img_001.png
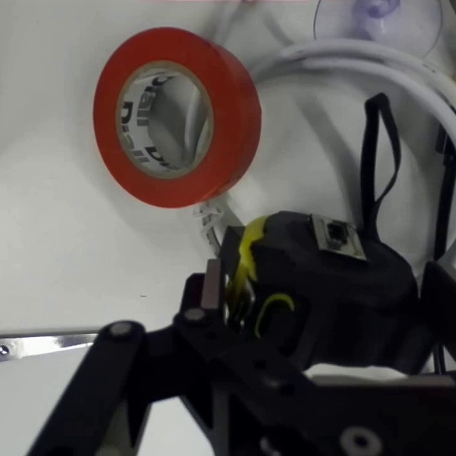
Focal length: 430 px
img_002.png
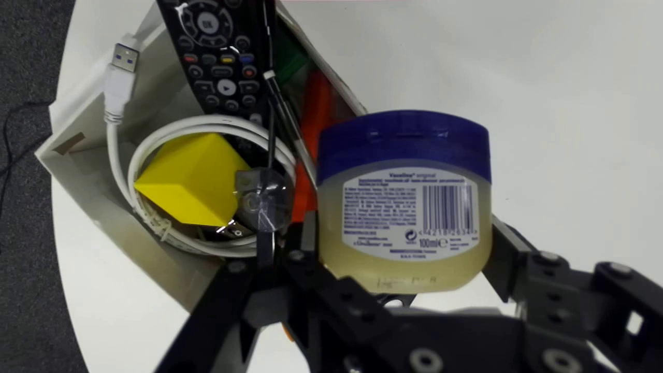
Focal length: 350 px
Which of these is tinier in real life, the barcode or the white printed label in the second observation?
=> barcode
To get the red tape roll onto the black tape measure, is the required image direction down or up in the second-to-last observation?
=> down
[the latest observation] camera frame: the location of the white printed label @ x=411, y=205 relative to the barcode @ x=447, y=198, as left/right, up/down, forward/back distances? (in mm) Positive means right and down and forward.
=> -14, 3, 0
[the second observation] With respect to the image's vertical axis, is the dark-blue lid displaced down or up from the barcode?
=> up
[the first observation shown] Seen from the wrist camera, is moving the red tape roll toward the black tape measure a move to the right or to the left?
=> right
